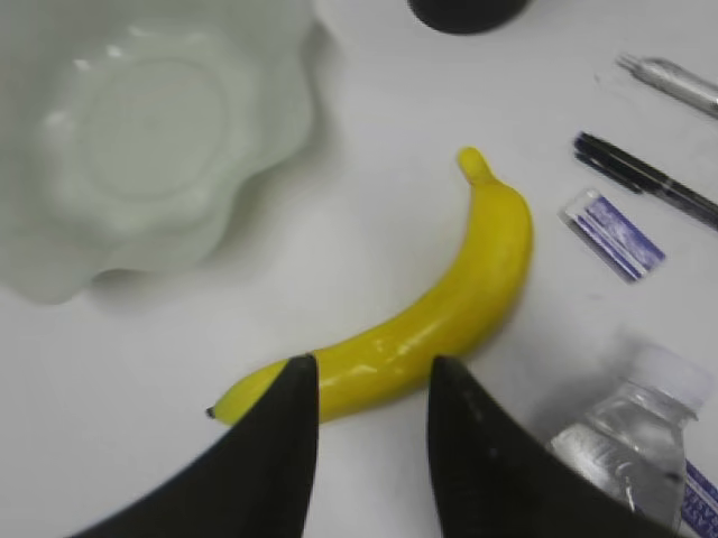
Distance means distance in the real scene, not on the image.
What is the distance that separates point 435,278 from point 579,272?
0.233ft

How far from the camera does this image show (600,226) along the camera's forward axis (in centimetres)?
27.0

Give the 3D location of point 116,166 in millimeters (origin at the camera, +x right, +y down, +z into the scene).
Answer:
(-141, -48, 322)

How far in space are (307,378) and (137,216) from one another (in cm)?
23.9

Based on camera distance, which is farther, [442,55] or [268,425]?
[442,55]

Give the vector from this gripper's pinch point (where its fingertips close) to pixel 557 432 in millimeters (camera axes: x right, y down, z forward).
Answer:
(87, 51, 130)

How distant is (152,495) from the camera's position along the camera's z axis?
0.070m

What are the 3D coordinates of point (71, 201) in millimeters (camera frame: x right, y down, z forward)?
(-162, -27, 314)

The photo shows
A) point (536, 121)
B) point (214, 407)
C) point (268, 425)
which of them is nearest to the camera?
point (268, 425)

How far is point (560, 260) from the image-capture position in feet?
0.918

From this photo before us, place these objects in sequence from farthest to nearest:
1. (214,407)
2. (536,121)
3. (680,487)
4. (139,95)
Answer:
(139,95), (536,121), (214,407), (680,487)

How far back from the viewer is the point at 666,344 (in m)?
0.266

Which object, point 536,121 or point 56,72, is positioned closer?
point 536,121

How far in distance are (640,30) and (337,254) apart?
204 millimetres

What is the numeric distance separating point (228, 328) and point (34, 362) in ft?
0.357

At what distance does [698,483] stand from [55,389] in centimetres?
31.6

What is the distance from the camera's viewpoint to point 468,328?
251 millimetres

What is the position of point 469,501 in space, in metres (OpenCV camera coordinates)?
(0.016, 0.038, 0.083)

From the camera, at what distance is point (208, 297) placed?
0.298 metres

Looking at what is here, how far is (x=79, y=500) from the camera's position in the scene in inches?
11.17

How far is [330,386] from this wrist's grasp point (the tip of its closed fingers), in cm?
13.5

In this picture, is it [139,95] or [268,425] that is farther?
[139,95]

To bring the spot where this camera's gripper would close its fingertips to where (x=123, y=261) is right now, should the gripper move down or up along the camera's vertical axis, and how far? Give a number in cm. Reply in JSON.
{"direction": "up", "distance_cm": 2.6}

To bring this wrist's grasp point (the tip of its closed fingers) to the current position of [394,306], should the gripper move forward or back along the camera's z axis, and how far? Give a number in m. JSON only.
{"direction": "forward", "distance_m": 0.164}

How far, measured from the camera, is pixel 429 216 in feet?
0.960

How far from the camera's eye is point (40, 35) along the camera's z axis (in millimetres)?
321

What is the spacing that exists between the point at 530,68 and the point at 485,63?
2.4cm
